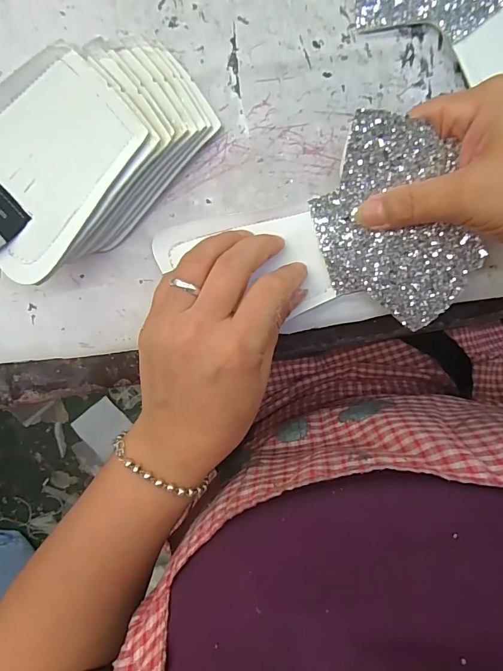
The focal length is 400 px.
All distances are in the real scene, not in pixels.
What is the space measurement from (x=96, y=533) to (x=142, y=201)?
0.646ft

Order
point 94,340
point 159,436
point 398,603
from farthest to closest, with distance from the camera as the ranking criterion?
point 94,340, point 159,436, point 398,603

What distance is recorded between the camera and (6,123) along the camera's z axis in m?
0.209

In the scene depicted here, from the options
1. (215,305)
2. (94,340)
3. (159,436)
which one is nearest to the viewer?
(215,305)

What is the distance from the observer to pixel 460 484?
7.53 inches

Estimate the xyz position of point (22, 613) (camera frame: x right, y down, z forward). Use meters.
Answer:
(-0.138, 0.168, 0.241)

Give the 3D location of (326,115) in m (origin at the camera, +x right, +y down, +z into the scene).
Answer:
(0.045, -0.133, 0.241)

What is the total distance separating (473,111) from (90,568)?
1.029 ft

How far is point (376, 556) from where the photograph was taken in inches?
6.99

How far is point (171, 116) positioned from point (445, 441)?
0.772 feet

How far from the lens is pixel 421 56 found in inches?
9.26

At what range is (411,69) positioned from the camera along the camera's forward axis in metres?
0.237

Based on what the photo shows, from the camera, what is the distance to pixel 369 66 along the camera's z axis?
0.775ft

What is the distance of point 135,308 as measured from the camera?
0.858 feet

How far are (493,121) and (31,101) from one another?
227 millimetres

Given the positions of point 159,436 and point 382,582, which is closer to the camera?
point 382,582

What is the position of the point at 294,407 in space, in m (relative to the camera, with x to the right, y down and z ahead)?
(0.043, 0.072, 0.401)

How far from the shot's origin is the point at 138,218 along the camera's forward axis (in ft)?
0.800

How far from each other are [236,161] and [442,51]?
0.442 feet

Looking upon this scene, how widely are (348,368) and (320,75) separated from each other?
272 mm

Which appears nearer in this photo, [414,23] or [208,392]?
[208,392]

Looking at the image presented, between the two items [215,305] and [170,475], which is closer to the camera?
[215,305]

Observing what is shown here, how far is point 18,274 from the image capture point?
220 mm
